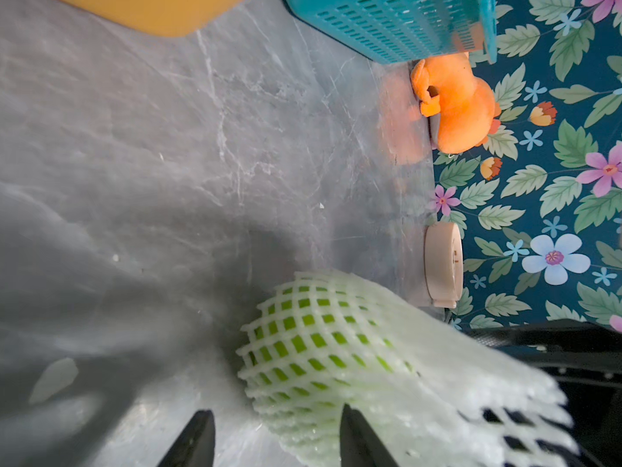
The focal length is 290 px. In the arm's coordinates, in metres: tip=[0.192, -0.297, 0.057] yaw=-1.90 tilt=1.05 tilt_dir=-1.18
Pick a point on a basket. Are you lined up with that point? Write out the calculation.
Basket: pixel (399, 28)
Where the gripper would land if it went straight down: (283, 424)
Offset right in the picture ~ 0.128 m
Offset up in the picture ~ 0.229 m
Picture right, in the arm's axes = (cos(yaw), sin(yaw)) = (cos(-1.90), sin(-1.90)) = (-0.323, -0.946)
Picture up, in the arm's axes = (-sin(yaw), cos(yaw)) = (0.946, -0.323)
Move = offset right * picture right + offset up * picture up = 0.128 * (-0.323, -0.946) + 0.229 * (0.946, -0.323) = (0.175, -0.195) m
New position = tip + move = (0.192, -0.297) + (0.175, -0.195) = (0.367, -0.492) m
Distance to move = sqrt(0.175**2 + (-0.195)**2) = 0.262 m
Lined up (within 0.02 m)? 0.262 >= 0.02, so no
